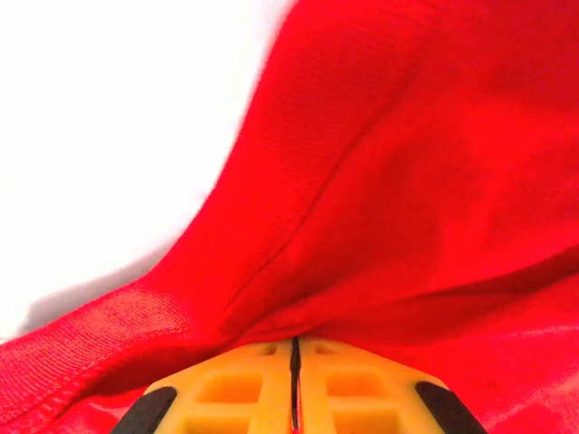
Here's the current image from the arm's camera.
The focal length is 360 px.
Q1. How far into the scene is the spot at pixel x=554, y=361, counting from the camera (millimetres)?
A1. 90 mm.

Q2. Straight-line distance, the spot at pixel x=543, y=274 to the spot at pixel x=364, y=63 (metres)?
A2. 0.067 m.

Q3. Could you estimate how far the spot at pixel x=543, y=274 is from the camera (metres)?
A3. 0.086 m.

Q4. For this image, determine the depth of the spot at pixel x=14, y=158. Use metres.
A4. 0.073 m.

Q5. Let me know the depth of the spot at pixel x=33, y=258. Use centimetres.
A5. 8.6 cm.

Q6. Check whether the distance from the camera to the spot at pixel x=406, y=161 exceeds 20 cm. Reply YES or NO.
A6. NO.

